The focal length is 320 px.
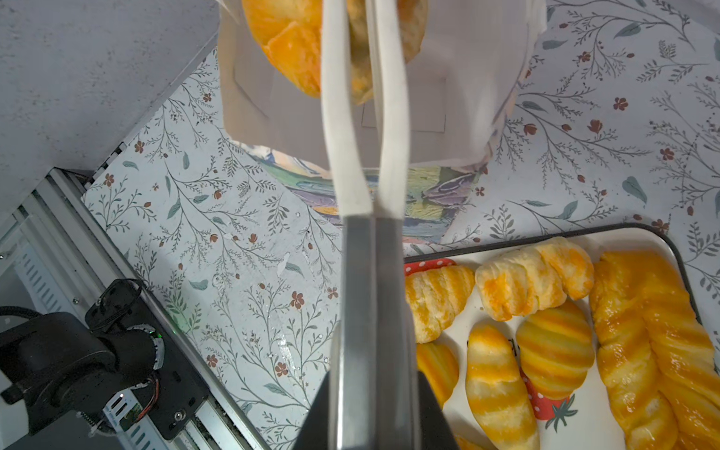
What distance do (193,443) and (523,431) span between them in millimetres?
377

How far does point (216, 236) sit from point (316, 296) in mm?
161

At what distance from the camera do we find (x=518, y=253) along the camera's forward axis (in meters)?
0.32

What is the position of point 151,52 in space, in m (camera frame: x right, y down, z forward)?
(-0.326, -0.255, 0.502)

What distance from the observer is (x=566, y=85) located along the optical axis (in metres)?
0.38

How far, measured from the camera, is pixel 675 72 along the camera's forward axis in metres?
0.35

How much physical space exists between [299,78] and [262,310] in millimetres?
335

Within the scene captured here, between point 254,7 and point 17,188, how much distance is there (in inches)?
23.58

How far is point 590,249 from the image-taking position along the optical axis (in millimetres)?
335

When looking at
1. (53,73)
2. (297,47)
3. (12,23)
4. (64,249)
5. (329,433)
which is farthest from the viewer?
(64,249)

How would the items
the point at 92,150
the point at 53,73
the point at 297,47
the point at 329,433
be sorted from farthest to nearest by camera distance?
the point at 92,150 → the point at 53,73 → the point at 297,47 → the point at 329,433

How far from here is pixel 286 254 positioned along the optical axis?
1.371 feet

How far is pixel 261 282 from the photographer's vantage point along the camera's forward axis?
41.9 cm

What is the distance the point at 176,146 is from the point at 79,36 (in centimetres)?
17.0

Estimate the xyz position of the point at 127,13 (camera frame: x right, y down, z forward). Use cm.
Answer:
(-32.4, -27.9, 44.8)

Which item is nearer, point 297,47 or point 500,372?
point 297,47

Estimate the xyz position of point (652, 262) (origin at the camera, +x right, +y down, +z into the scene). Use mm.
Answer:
(289, 34, 298)

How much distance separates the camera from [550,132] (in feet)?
1.22

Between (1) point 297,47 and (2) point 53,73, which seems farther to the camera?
(2) point 53,73

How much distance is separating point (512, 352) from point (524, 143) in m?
0.23

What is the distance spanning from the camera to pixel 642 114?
0.35m

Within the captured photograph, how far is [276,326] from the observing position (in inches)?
16.02
